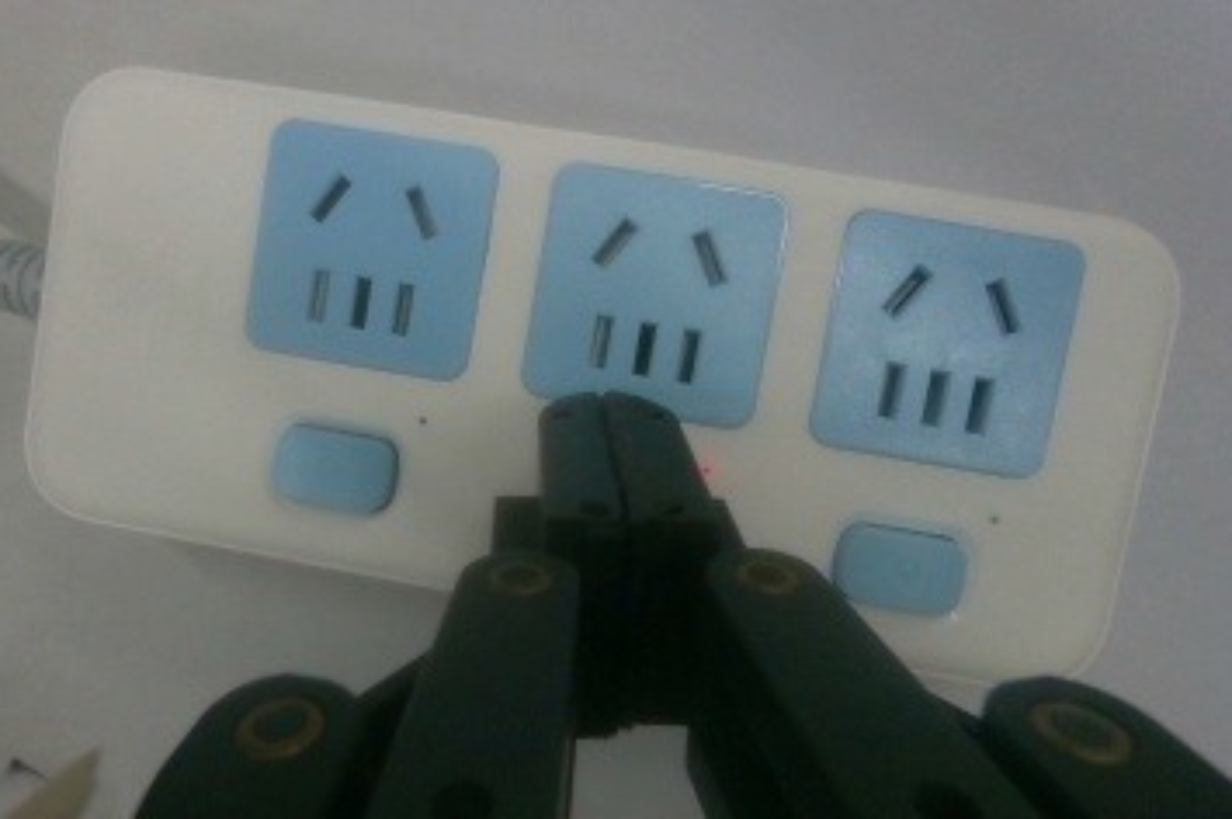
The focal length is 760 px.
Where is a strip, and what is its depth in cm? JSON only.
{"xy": [164, 438], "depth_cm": 11.3}
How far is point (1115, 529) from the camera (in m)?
0.106
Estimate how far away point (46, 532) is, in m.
0.146
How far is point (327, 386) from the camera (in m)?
0.111
